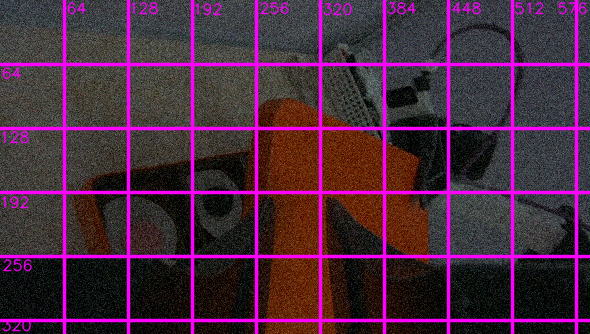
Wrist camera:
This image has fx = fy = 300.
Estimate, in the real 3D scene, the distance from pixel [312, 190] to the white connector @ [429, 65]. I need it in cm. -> 29.7
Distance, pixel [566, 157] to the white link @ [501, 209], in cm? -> 43.2
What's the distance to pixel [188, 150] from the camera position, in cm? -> 45.2
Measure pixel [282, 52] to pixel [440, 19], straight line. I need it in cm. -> 43.7
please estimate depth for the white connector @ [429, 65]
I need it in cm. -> 39.0
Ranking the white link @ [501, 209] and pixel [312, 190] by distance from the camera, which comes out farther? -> white link @ [501, 209]
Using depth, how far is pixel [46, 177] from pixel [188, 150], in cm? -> 17.2
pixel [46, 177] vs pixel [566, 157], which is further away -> pixel [566, 157]
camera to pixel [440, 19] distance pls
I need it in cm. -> 79.5
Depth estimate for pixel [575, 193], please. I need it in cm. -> 70.9
